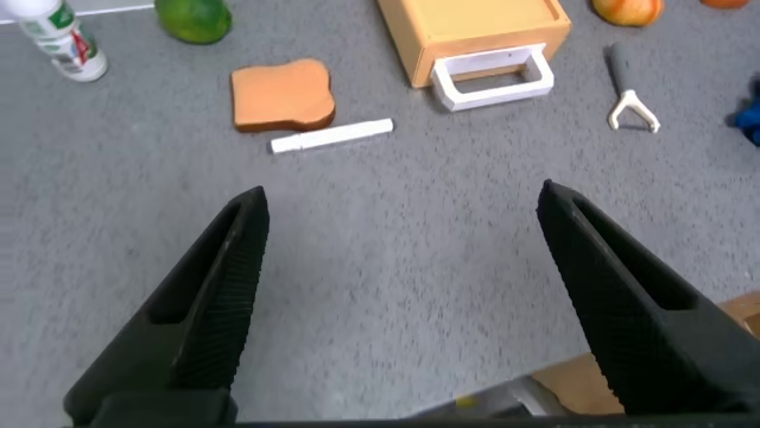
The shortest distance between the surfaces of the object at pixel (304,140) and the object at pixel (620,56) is 29 cm.
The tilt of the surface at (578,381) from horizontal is 10°.
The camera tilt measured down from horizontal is 67°.
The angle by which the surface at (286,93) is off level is 1°.
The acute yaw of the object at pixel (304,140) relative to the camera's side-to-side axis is 17°.
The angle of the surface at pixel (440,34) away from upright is 78°.
